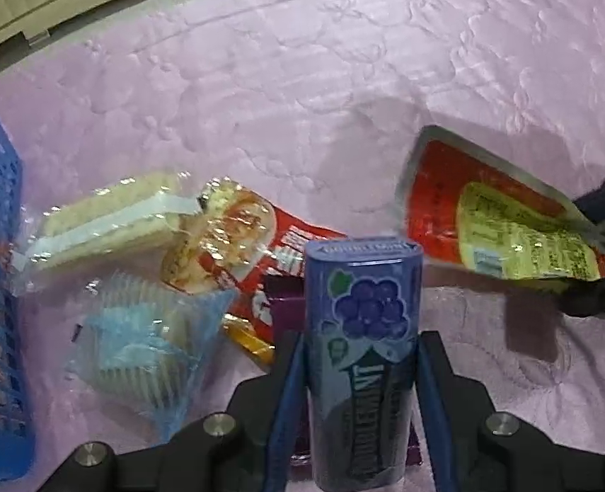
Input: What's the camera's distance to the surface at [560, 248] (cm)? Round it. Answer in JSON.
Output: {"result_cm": 15}
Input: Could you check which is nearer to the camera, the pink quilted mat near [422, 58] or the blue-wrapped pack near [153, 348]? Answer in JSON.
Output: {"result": "blue-wrapped pack"}
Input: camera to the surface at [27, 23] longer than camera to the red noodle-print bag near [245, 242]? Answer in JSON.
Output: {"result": true}
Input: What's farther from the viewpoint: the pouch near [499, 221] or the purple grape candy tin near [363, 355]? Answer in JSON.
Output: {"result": "pouch"}
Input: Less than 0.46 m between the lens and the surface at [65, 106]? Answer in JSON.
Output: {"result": true}
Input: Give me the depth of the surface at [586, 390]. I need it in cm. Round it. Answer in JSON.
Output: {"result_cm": 13}
